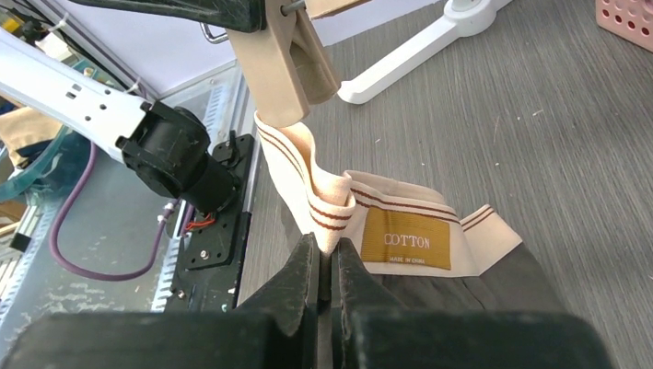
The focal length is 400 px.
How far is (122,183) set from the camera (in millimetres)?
685

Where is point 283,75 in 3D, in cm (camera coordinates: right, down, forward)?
(-1.3, -3.4, 12.5)

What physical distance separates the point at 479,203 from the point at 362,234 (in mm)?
243

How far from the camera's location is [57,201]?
74.9 centimetres

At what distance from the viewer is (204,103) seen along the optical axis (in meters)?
0.698

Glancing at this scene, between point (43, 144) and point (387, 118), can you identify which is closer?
point (387, 118)

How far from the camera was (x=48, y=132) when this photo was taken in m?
0.735

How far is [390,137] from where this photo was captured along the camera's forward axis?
0.457 meters

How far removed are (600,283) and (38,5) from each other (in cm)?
83.0

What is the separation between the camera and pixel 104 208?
2.194 ft

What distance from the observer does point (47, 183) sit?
0.724 meters

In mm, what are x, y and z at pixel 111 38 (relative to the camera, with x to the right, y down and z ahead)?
(-372, -254, 699)

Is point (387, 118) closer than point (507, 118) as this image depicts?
No

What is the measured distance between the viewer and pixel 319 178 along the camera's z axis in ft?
0.425

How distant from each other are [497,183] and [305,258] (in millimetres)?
300

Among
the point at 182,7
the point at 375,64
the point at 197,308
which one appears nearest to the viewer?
the point at 182,7

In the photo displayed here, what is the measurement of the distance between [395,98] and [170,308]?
368mm

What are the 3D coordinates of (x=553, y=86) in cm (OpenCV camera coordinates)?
(22.5, -9.8, 39.1)

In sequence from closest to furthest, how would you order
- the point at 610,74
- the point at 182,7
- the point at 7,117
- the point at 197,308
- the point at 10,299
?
the point at 182,7 → the point at 610,74 → the point at 197,308 → the point at 10,299 → the point at 7,117

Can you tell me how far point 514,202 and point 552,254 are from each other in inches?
2.20

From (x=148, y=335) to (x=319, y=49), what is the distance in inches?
4.65

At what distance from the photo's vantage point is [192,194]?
1.542ft

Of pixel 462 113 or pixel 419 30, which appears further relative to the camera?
pixel 419 30
